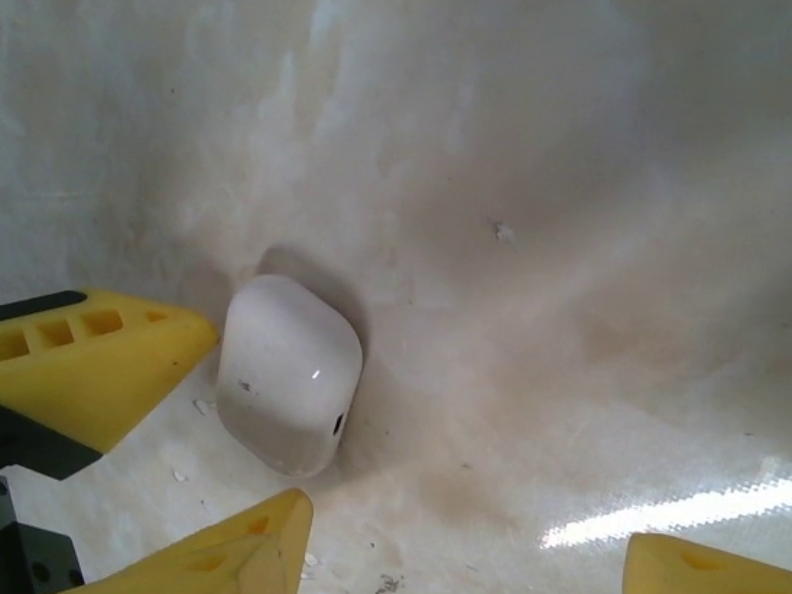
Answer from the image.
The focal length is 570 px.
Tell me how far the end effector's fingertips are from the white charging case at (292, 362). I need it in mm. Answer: 78
